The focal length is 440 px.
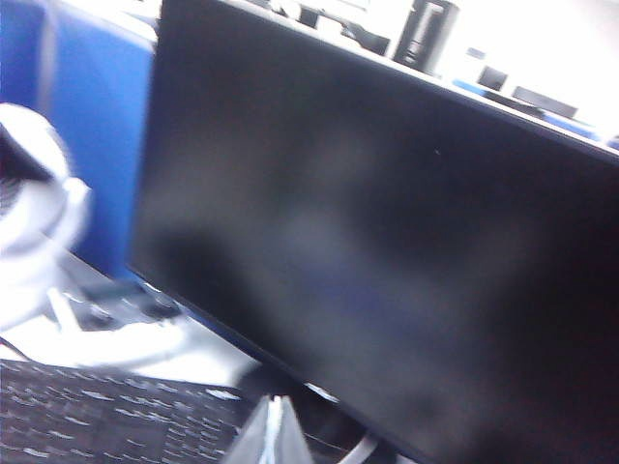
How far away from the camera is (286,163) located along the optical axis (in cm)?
43.5

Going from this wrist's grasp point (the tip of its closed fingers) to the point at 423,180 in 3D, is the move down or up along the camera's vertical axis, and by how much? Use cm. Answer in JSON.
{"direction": "up", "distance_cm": 8.0}

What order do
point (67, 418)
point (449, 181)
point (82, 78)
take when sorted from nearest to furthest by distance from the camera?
1. point (449, 181)
2. point (67, 418)
3. point (82, 78)

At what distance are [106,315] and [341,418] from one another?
35.8cm

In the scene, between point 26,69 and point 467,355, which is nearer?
point 467,355

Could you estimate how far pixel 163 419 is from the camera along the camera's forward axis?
542 millimetres

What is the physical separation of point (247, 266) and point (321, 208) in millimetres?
125

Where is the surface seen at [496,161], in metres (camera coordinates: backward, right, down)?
(-0.346, 0.142, -0.054)

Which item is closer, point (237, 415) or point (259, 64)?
point (259, 64)

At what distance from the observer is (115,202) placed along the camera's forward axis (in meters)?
0.771

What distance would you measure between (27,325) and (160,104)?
16.41 inches

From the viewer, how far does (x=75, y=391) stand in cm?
54.1

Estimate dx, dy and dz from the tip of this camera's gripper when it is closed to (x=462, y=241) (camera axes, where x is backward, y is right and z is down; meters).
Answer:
(-0.282, 0.136, -0.028)

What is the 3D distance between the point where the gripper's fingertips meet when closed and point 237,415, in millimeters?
531

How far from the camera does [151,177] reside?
0.524 metres

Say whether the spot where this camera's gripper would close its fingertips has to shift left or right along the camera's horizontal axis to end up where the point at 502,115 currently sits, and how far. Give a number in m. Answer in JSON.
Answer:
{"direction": "right", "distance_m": 0.150}

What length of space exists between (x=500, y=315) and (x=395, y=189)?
142 millimetres

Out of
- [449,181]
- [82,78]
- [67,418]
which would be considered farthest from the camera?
[82,78]

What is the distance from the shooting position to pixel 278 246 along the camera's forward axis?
472mm

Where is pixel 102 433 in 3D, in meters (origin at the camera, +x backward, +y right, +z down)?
(-0.504, -0.243, 0.232)

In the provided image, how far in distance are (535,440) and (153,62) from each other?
0.528 m

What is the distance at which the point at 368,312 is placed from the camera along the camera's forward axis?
1.461 ft

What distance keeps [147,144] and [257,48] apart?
186 mm

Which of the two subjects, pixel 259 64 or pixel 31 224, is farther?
pixel 31 224

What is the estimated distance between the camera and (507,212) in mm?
354

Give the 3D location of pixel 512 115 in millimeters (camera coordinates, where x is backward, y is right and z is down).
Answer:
(-330, 147, -86)

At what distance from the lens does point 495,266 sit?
14.61 inches
